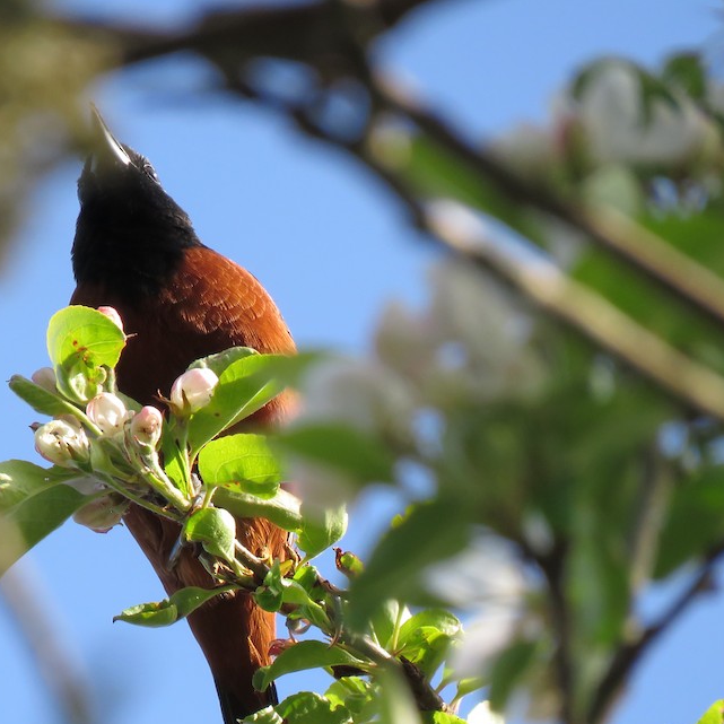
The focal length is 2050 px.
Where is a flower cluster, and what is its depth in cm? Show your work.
Position in the image: (114, 437)
Edges: (73, 518), (190, 369)
Apparent span = sqrt((190 - 73)**2 + (518 - 369)**2) = 189 px
Actual span ~ 4.2 cm
Depth = focal length * actual span / apparent span = 2050 * 4.2 / 189 = 45.6 cm
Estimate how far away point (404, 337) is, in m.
0.284
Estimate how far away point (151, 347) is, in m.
0.672
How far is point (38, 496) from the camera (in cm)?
45.6
